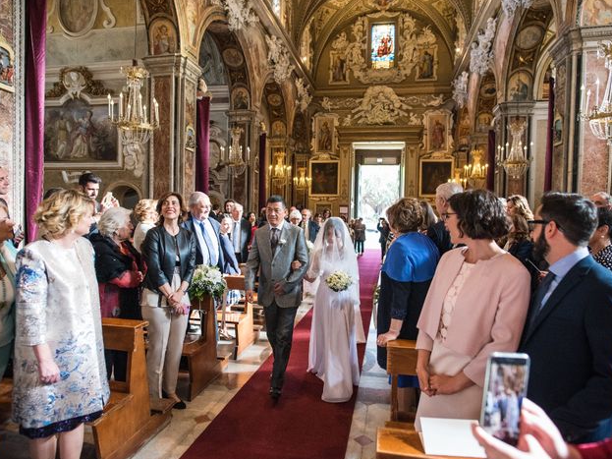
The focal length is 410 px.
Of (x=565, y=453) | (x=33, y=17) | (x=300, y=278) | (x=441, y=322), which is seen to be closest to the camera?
(x=565, y=453)

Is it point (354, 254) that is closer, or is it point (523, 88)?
point (354, 254)

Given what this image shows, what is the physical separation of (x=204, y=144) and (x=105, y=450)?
325 inches

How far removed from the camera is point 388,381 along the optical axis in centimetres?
472

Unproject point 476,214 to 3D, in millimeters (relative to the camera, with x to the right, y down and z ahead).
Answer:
(852, -73, 2040)

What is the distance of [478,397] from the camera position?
2062 mm

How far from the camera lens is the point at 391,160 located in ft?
75.3

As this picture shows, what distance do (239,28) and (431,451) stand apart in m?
12.4

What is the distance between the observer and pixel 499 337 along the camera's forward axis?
1.90m

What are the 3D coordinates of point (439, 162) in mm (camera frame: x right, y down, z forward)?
(6797, -3397, 20823)

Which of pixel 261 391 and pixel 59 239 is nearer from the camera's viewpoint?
pixel 59 239

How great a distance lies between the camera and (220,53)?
42.4 ft

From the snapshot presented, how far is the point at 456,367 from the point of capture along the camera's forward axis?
2084mm

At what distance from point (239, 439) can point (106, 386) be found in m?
1.25

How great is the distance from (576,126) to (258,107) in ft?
31.4

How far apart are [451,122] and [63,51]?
17.0 metres

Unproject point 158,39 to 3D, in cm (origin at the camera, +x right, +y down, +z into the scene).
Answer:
(-312, -401, 867)

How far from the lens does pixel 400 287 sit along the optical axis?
3.20m

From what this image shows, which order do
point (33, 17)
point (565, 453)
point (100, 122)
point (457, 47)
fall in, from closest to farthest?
point (565, 453), point (33, 17), point (100, 122), point (457, 47)

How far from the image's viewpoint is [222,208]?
15.0 metres

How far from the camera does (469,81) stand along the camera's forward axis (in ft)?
54.7

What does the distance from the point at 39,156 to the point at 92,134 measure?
576cm

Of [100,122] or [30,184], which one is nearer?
[30,184]
